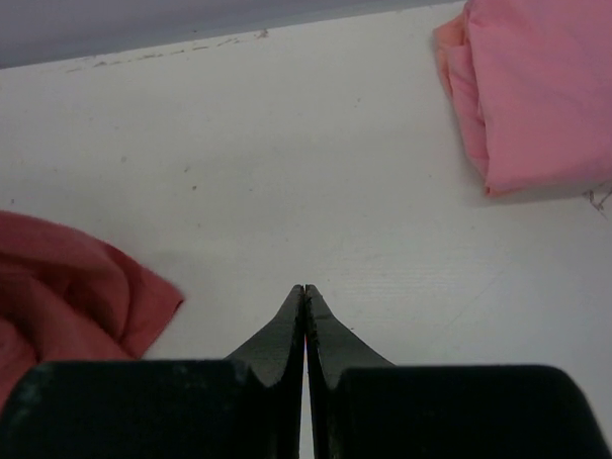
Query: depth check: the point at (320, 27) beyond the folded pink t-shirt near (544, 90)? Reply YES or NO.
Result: YES
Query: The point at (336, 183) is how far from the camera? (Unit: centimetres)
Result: 44.8 centimetres
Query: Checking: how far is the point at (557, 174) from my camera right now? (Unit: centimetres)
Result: 35.1 centimetres
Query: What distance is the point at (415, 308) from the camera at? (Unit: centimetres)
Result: 40.4 centimetres
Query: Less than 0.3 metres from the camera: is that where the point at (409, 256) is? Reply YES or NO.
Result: NO
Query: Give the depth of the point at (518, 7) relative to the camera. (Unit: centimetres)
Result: 38.3 centimetres
